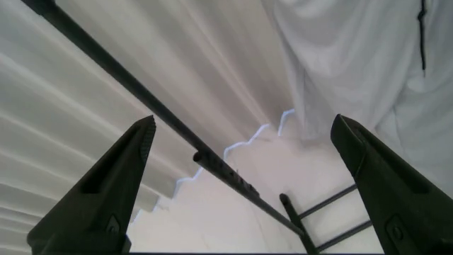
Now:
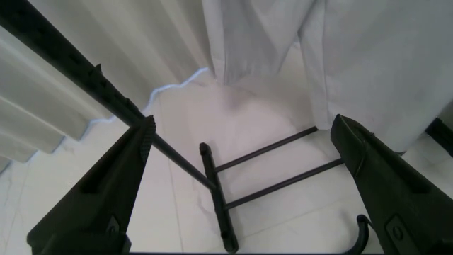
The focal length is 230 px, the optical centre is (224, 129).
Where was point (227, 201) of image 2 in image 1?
[316, 245]
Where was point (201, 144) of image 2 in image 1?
[280, 195]
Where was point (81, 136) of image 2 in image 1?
[172, 195]
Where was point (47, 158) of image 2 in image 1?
[148, 216]
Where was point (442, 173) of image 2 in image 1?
out of view
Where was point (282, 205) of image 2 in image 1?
[368, 245]
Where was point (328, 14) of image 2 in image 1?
[390, 112]
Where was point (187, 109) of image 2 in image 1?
[259, 163]
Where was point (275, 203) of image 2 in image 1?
[362, 244]
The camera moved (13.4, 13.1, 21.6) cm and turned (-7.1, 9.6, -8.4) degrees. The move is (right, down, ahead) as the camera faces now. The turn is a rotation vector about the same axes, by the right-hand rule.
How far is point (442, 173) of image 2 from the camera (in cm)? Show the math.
Match in image 1: out of view, so can't triangulate
Depth by eye ≈ 63.8 cm
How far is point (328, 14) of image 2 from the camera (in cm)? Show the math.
Match in image 1: (390, 112)
Lens distortion: small
Without the rotation = (390, 112) rotated by (7.1, -9.6, 8.4) degrees = (341, 106)
Parallax in y = 106 − 14 = 92 px
Pixels from centre = 106 − 129 = -23 px
Depth = (focal length × move down − pixels from centre × move ahead) ÷ parallax = (230 × 13.1 − (-23) × 21.6) ÷ 92 = (3013 − (-496.8)) ÷ 92 = 3509.8 ÷ 92 = 38.1 cm
